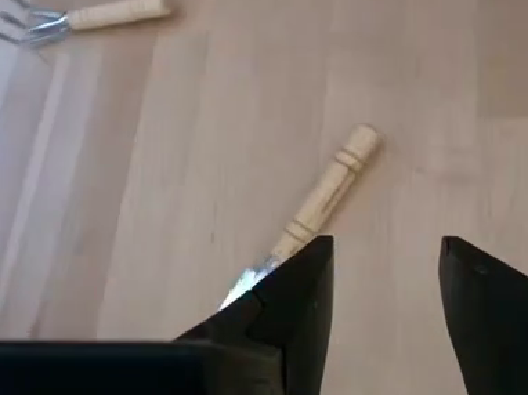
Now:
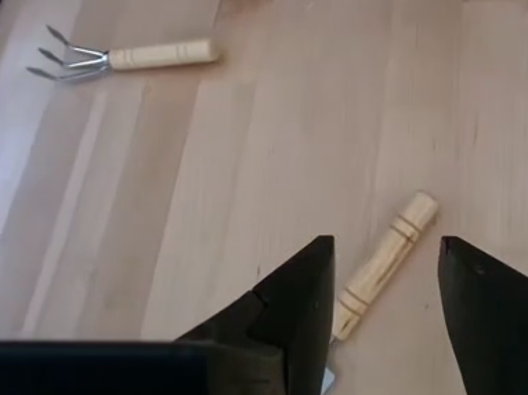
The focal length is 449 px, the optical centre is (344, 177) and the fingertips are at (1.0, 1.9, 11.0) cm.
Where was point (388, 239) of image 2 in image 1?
[332, 170]
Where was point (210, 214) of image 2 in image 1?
[169, 164]
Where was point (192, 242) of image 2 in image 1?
[153, 191]
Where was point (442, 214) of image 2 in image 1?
[386, 145]
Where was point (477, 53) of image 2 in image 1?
out of view
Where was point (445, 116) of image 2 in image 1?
[388, 54]
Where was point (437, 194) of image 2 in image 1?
[379, 126]
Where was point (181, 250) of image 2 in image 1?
[142, 200]
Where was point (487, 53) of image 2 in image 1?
out of view
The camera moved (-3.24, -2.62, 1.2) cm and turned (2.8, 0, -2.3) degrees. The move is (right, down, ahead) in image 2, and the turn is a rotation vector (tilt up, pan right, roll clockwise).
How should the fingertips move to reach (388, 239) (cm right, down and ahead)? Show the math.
Match in image 1: (332, 170)
Lens distortion: small
Corrected for the turn = (332, 170) rotated by (-2.8, 0, 2.3) degrees = (332, 191)
Disparity in x = 332 - 388 = -56 px
Pixels from centre = 332 - 344 = -12 px
Depth = (focal length * move right - pixels from centre * move ahead) / disparity = (449 * (-3.24) - (-12) * 1.2) / (-56) = (-1454.76 - (-14.4)) / (-56) = -1440.36 / (-56) = 25.7 cm
Right of the camera = (x - centre x) * depth / focal length = (388 - 344) * 25.7 / 449 = 2.5 cm
Down from the camera = (y - centre y) * depth / focal length = (239 - 177) * 25.7 / 449 = 3.5 cm
From the fingertips = (right, down, depth) - fingertips = (2.5, 3.5, 25.7) - (1.0, 1.9, 11.0) = (1.5, 1.6, 14.7) cm
Between the fingers? no
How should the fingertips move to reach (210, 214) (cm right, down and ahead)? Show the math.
Match in image 1: (169, 164)
Lens distortion: small
Corrected for the turn = (169, 164) rotated by (-2.8, 0, 2.3) degrees = (169, 179)
Disparity in x = 169 - 210 = -41 px
Pixels from centre = 169 - 344 = -175 px
Depth = (focal length * move right - pixels from centre * move ahead) / disparity = (449 * (-3.24) - (-175) * 1.2) / (-41) = (-1454.76 - (-210)) / (-41) = -1244.76 / (-41) = 30.4 cm
Right of the camera = (x - centre x) * depth / focal length = (210 - 344) * 30.4 / 449 = -9.1 cm
Down from the camera = (y - centre y) * depth / focal length = (214 - 177) * 30.4 / 449 = 2.5 cm
From the fingertips = (right, down, depth) - fingertips = (-9.1, 2.5, 30.4) - (1.0, 1.9, 11.0) = (-10.1, 0.6, 19.4) cm
Between the fingers? no
